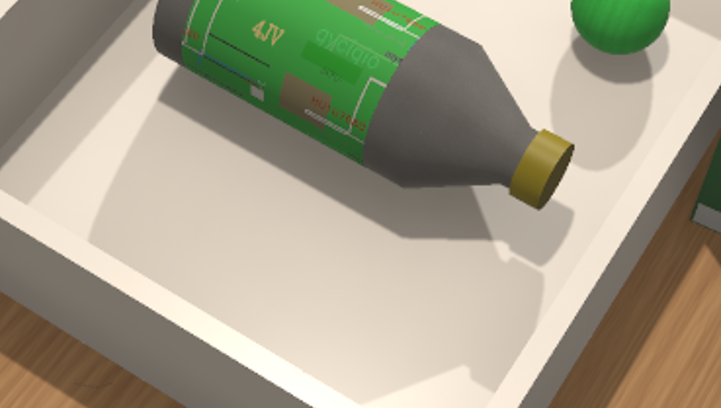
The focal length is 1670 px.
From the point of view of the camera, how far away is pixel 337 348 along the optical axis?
66.1cm

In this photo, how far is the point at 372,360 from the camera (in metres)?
0.66

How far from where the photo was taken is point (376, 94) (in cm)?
65.1

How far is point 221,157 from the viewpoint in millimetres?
704

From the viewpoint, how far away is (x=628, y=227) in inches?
23.94

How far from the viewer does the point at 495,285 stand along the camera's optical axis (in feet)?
2.22

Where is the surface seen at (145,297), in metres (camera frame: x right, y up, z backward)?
(-0.076, -0.033, -0.590)

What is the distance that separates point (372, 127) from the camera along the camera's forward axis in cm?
65.5

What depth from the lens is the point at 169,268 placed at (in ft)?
2.22

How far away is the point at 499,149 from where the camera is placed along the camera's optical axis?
65.5 centimetres
